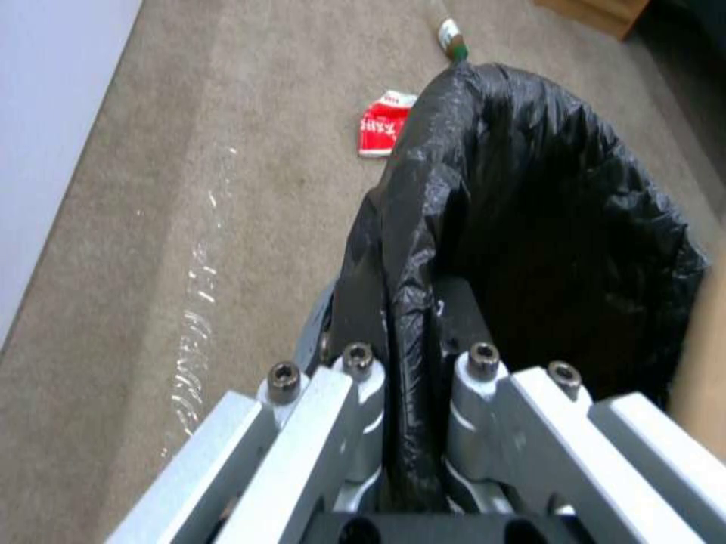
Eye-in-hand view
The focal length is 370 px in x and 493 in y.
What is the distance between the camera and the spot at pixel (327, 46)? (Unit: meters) 0.844m from the camera.
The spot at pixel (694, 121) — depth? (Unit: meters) The spot at pixel (694, 121) sits about 1.285m away.
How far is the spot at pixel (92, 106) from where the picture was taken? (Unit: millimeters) Estimated at 565mm.
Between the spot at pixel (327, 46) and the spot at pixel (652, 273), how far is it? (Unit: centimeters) Just about 78.9cm.
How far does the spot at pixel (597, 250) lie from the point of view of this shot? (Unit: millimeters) I'd say 203mm.
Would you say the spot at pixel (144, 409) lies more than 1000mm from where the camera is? no
